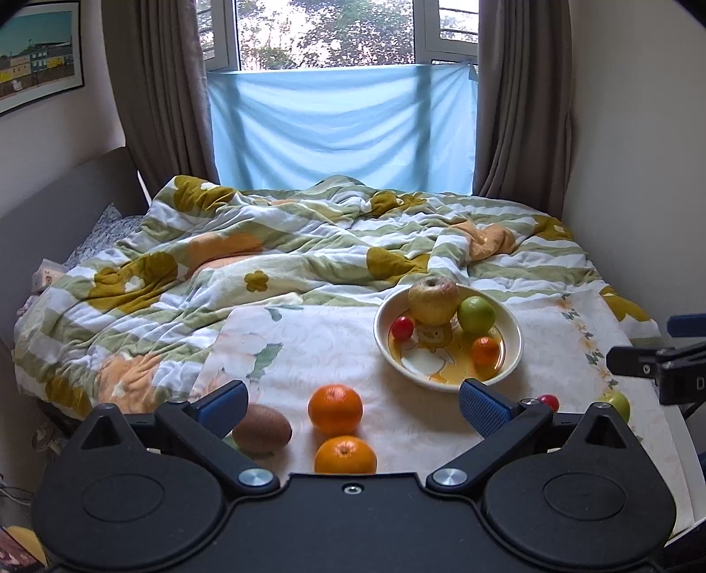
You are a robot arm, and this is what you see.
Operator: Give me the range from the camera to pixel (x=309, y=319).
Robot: 475 mm.
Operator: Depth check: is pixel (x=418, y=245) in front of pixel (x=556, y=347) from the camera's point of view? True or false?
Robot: False.
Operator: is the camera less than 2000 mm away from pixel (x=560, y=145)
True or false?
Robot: True.
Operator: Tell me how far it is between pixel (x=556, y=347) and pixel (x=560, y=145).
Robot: 1197 mm.
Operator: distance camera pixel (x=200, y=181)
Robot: 1059 mm.
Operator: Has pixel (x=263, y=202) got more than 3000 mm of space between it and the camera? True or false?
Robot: False.
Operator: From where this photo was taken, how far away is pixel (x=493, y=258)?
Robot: 931 mm.
